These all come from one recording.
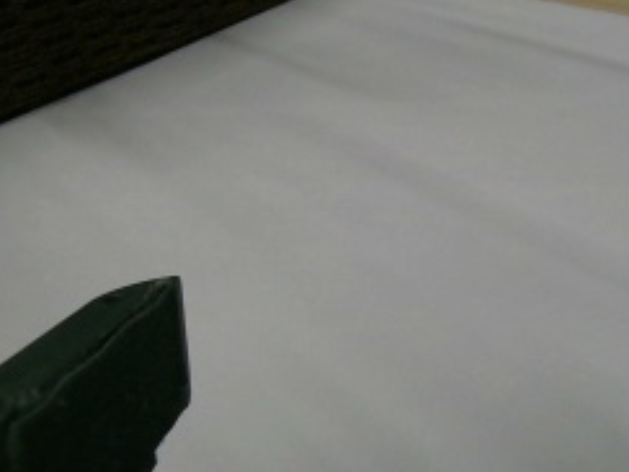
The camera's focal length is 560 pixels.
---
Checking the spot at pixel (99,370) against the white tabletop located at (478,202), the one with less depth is the spot at pixel (99,370).
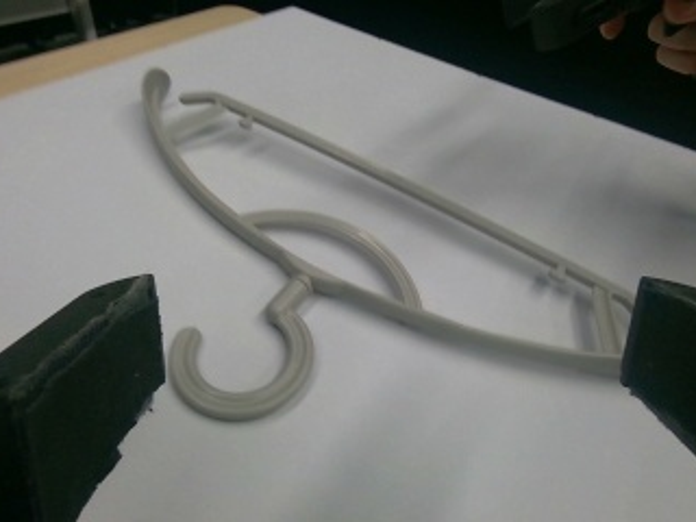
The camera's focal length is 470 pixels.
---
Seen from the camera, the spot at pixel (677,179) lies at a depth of 40.4 cm.
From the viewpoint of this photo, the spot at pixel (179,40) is 51.2 cm away.
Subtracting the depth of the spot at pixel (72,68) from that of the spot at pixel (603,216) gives -9.2 cm.
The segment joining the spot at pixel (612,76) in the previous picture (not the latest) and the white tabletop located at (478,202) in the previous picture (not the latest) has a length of 14.1 cm.
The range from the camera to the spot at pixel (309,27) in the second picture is 54.0 cm.
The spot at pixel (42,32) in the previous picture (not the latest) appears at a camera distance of 40.0 cm.
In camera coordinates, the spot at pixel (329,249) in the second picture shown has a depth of 28.6 cm.
